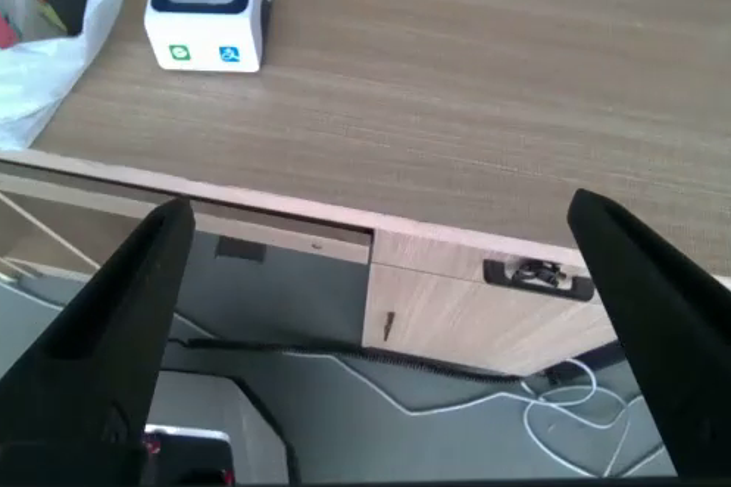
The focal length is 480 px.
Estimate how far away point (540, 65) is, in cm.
47.0
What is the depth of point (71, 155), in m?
0.427
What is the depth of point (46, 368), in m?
0.072
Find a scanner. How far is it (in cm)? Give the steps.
Location: (209, 18)
Edges: (144, 22), (268, 22)
Size in the image = 268 − 144 = 124 px
True size ≈ 11.2 cm
Distance from the camera = focal length × true size ÷ size in the image = 480 × 11.2 ÷ 124 = 43.4 cm
